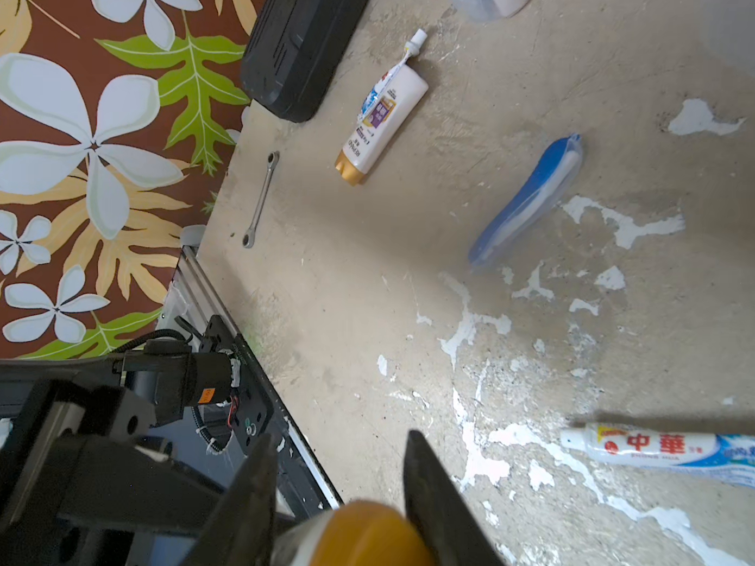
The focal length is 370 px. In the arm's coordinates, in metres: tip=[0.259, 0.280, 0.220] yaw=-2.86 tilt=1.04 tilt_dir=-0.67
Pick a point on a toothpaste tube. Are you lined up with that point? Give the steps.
Toothpaste tube: at (687, 455)
Spot straight below the gripper: (567, 407)
Error right in the image ≈ 0.054 m
Error up in the image ≈ -0.017 m
Image right, in the arm's axes = (cos(yaw), sin(yaw)) = (cos(-2.86), sin(-2.86)) = (-0.961, -0.278)
Image up, in the arm's axes = (-sin(yaw), cos(yaw)) = (0.278, -0.961)
Move = error right * image right + error up * image up = 0.054 * (-0.961, -0.278) + (-0.017) * (0.278, -0.961) = (-0.057, 0.001) m
Goal = tip + move = (0.259, 0.280) + (-0.057, 0.001) = (0.202, 0.281) m
Distance to move = sqrt((-0.057)^2 + 0.001^2) = 0.057 m
Lined up (within 0.02 m)? 0.057 >= 0.02, so no
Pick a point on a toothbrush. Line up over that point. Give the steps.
Toothbrush: at (528, 196)
Spot straight below the gripper: (567, 407)
Error right in the image ≈ 0.002 m
Error up in the image ≈ 0.130 m
Image right, in the arm's axes = (cos(yaw), sin(yaw)) = (cos(-2.86), sin(-2.86)) = (-0.961, -0.278)
Image up, in the arm's axes = (-sin(yaw), cos(yaw)) = (0.278, -0.961)
Move = error right * image right + error up * image up = 0.002 * (-0.961, -0.278) + 0.130 * (0.278, -0.961) = (0.034, -0.125) m
Goal = tip + move = (0.259, 0.280) + (0.034, -0.125) = (0.293, 0.155) m
Distance to move = sqrt(0.034^2 + (-0.125)^2) = 0.130 m
Lined up to begin with (within 0.02 m)? 0.130 >= 0.02, so no
